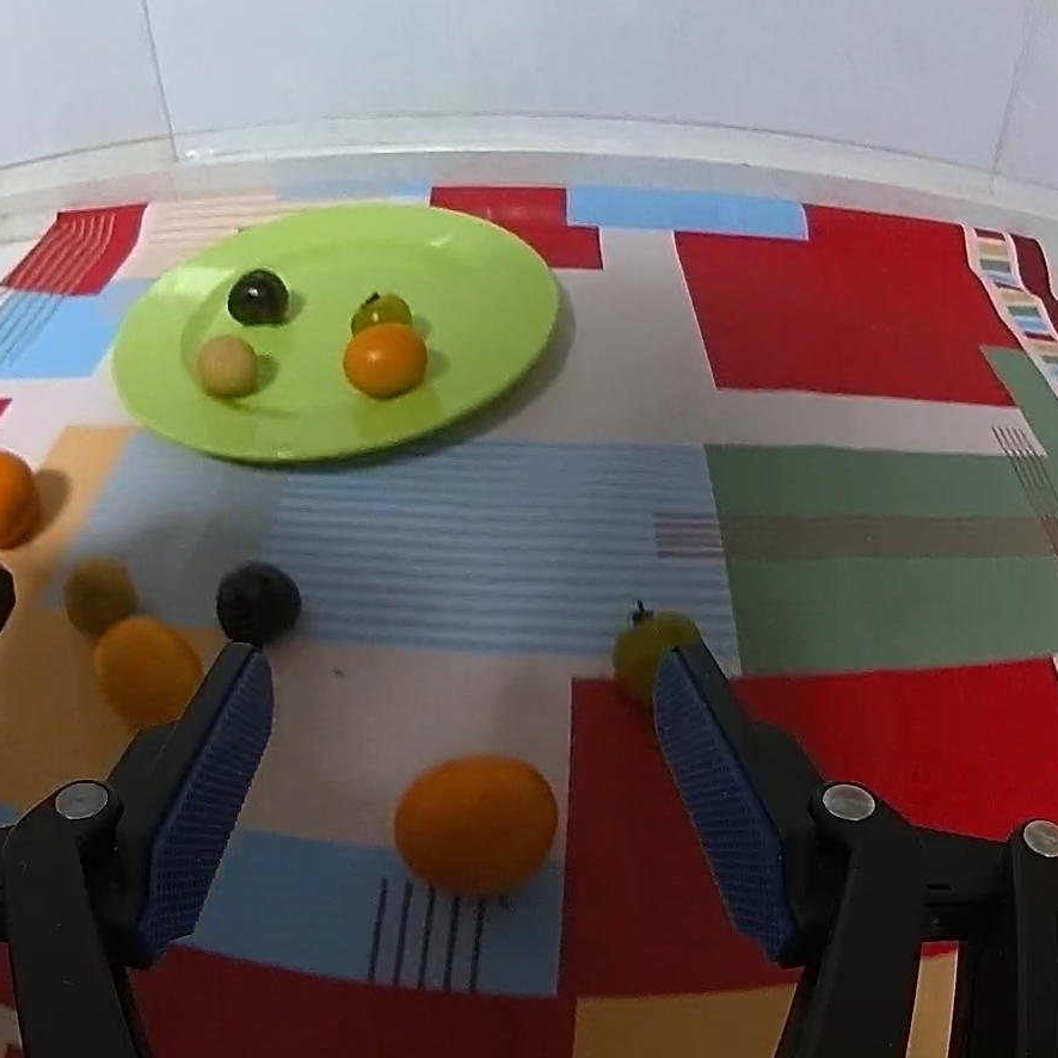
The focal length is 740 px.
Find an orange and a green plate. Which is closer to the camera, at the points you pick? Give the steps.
Orange: pixel (478, 824), depth ≈ 15.3 cm
Green plate: pixel (490, 281), depth ≈ 36.5 cm
Compare the depths: 15.3 < 36.5
Closer to the camera: orange
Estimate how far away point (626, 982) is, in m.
0.150
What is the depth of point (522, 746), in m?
0.203
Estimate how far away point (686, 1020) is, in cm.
14.0
